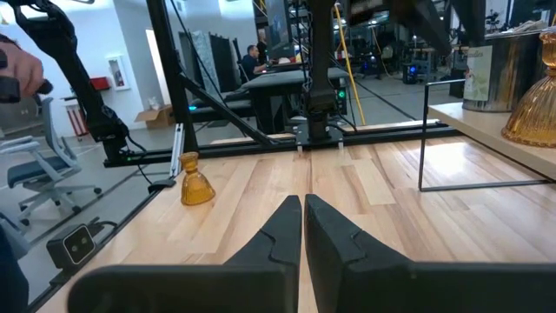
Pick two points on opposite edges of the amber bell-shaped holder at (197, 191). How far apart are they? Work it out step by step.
Real size ~ 9.9 cm
Edges: (197, 152), (198, 203)
Size in the image = sqrt((198 - 197)**2 + (203 - 152)**2) = 51 px
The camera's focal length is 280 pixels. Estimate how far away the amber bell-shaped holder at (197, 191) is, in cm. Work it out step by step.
Distance from the camera = focal length * real size / size in the image = 280 * 9.9 / 51 = 54.4 cm
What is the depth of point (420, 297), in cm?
3.6
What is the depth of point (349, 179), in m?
0.558
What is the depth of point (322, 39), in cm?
61.9
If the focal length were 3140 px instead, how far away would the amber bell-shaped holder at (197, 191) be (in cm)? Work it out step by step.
Distance from the camera = focal length * real size / size in the image = 3140 * 9.9 / 51 = 609.5 cm
